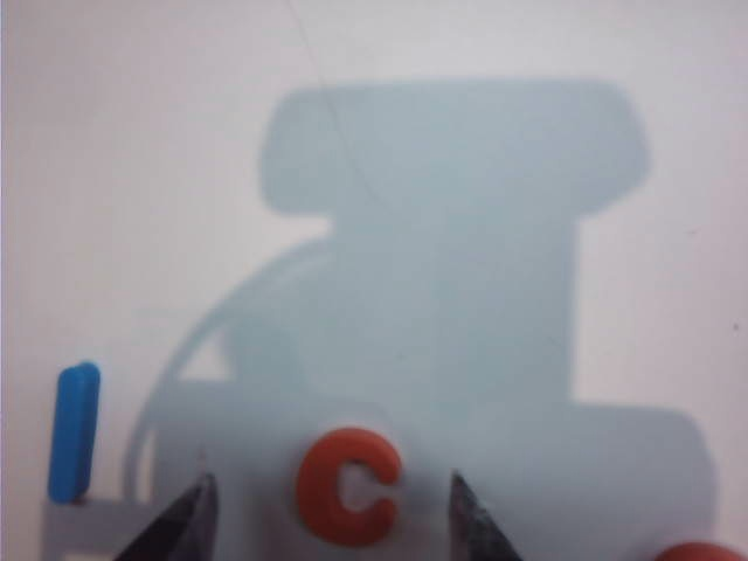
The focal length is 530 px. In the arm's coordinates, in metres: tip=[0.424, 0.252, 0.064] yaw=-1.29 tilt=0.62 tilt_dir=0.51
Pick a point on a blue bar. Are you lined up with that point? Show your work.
Blue bar: at (76, 408)
Where the gripper would land, going straight down: (353, 457)
Gap right in the image ≈ -0.062 m
Gap up in the image ≈ 0.009 m
Image right, in the arm's axes = (cos(yaw), sin(yaw)) = (cos(-1.29), sin(-1.29)) = (0.277, -0.961)
Image up, in the arm's axes = (-sin(yaw), cos(yaw)) = (0.961, 0.277)
Move = gap right × image right + gap up × image up = -0.062 × (0.277, -0.961) + 0.009 × (0.961, 0.277) = (-0.009, 0.062) m
Goal = tip + move = (0.424, 0.252) + (-0.009, 0.062) = (0.415, 0.314) m
Length of the move = √((-0.009)² + 0.062²) = 0.063 m
Lined up (within 0.02 m)? 0.063 ≥ 0.02, so no
